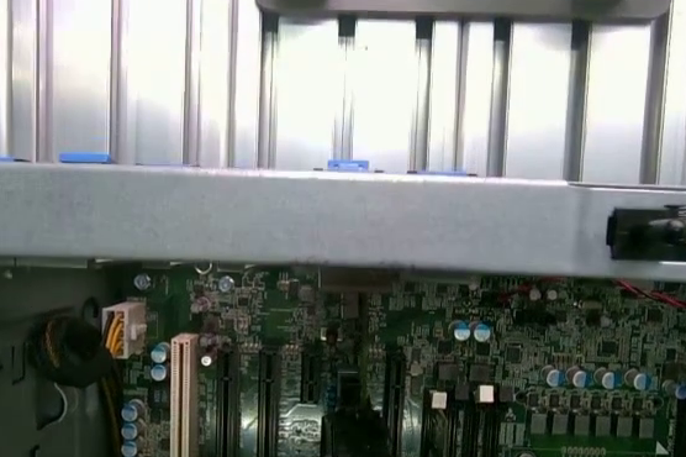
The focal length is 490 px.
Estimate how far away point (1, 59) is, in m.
0.246
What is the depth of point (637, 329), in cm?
23.3
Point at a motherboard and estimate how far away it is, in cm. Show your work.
Location: (548, 382)
Opposite edges: (124, 377), (676, 409)
Size in the image = √((676 - 124)² + (409 - 377)²) = 553 px
True size ≈ 27.1 cm
Distance = focal length · true size / size in the image = 490 · 27.1 / 553 = 24.0 cm
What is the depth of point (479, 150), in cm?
24.8
